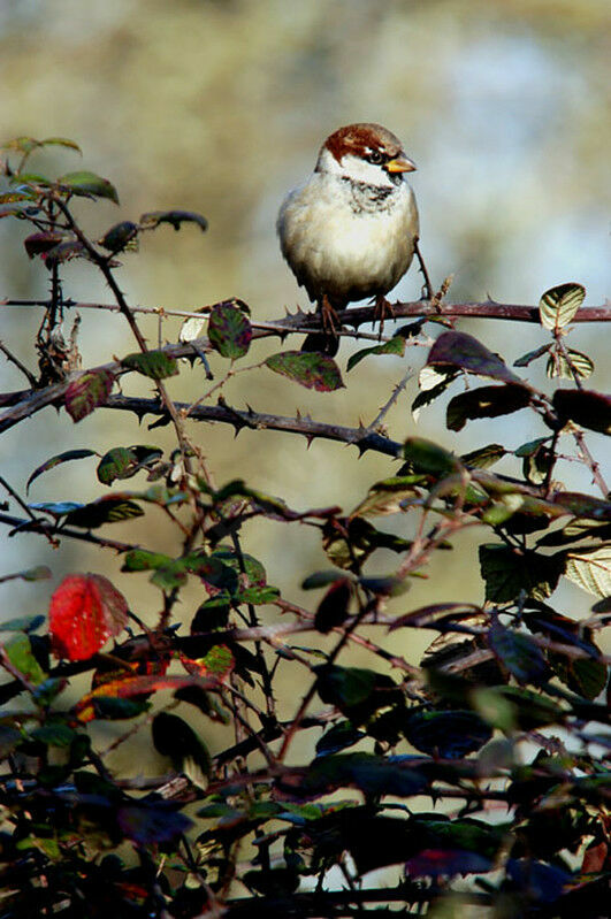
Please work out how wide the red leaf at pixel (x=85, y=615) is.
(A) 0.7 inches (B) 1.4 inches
B
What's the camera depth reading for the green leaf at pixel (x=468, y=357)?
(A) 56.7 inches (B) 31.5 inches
B
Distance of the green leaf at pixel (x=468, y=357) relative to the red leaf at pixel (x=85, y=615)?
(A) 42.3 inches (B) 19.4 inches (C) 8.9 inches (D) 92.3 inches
C
